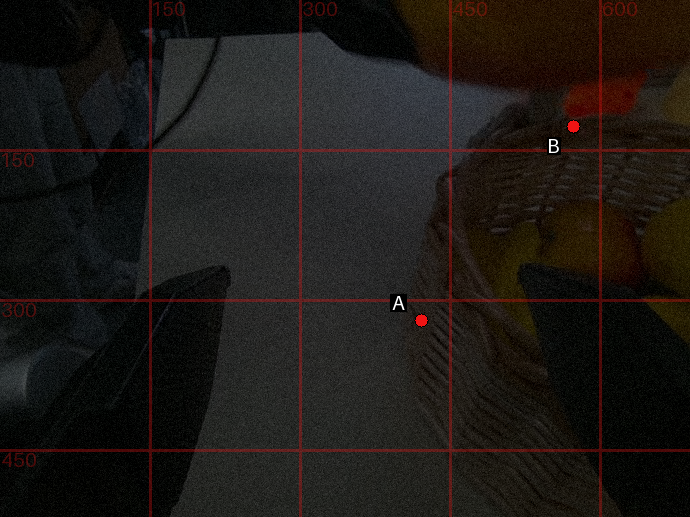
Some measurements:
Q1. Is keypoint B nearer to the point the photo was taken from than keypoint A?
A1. no

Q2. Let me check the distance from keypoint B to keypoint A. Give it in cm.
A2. 13.9 centimeters

